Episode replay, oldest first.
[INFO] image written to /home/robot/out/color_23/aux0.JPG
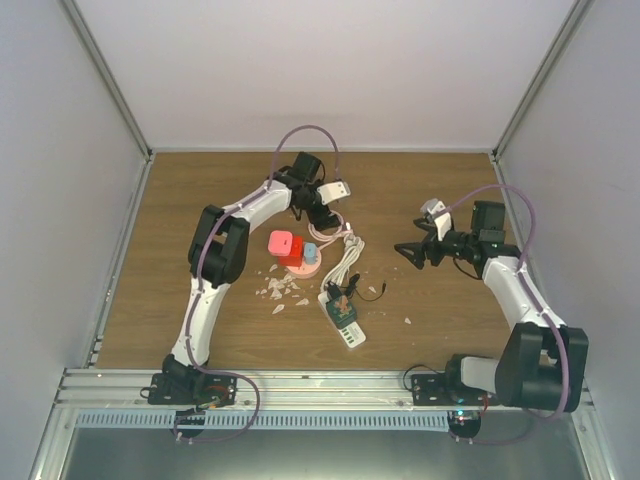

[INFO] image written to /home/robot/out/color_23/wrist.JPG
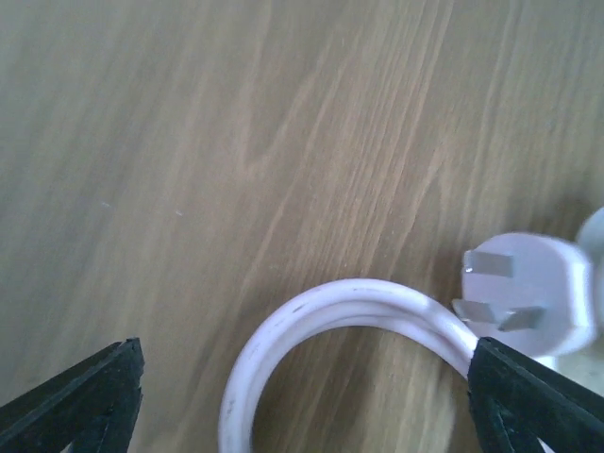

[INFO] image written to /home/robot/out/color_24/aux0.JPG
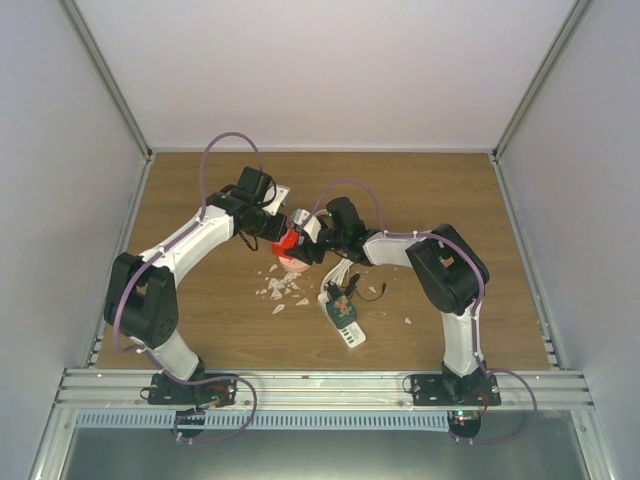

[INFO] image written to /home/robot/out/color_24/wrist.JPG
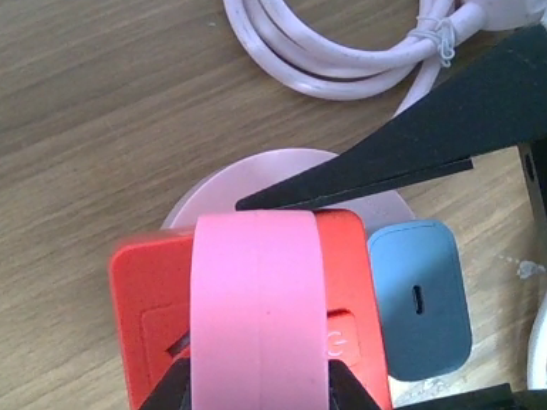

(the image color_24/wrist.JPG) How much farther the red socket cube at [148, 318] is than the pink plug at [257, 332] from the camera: 1.6 inches.
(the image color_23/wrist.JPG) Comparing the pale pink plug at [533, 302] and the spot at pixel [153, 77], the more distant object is the spot at pixel [153, 77].
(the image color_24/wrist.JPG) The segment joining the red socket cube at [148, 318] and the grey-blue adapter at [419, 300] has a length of 2.9 inches.
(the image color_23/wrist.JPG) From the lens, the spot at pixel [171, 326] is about 5.4 inches away.
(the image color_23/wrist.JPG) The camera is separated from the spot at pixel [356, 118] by 5.8 inches.
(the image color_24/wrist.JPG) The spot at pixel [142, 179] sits 8.2 inches from the camera.
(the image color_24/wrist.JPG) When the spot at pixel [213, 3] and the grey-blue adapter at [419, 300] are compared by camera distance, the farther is the spot at pixel [213, 3].
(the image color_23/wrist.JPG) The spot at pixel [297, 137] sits 5.8 inches from the camera.
